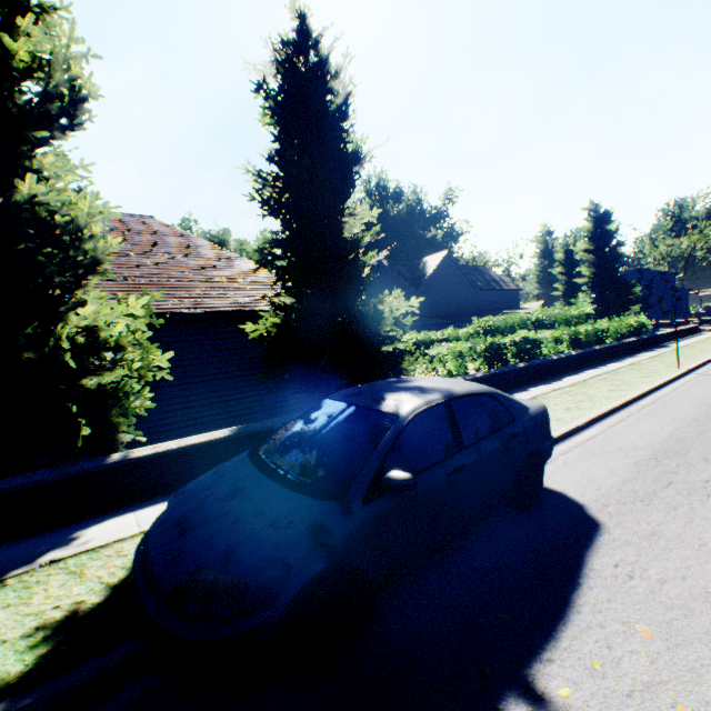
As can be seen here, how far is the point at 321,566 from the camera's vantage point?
2.42 metres

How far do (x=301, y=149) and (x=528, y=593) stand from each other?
31.3 feet

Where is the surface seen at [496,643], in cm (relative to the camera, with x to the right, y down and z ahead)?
(101, 206, 254)

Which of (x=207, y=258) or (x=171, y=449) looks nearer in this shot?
(x=171, y=449)

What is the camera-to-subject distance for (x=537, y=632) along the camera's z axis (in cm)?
260

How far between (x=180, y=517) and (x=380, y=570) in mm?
1667

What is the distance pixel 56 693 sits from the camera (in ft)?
7.95

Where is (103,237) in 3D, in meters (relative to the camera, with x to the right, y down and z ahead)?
(-4.66, -2.19, 6.59)

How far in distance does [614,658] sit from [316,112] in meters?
10.0

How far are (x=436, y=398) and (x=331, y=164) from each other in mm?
6916

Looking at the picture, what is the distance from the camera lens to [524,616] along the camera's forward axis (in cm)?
276

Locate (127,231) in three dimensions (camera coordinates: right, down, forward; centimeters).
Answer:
(-793, -430, 1234)

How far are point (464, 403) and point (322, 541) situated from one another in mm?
2121

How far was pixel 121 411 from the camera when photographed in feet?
18.7

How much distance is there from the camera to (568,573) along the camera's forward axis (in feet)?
10.4

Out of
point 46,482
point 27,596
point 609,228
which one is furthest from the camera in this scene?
point 609,228

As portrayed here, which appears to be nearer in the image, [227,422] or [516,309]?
[227,422]

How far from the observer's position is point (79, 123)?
6.58 metres

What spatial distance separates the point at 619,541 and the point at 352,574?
9.28ft

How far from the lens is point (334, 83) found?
28.9 ft

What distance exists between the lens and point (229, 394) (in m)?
10.5

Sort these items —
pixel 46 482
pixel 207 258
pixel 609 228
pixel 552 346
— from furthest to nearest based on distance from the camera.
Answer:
1. pixel 609 228
2. pixel 552 346
3. pixel 207 258
4. pixel 46 482
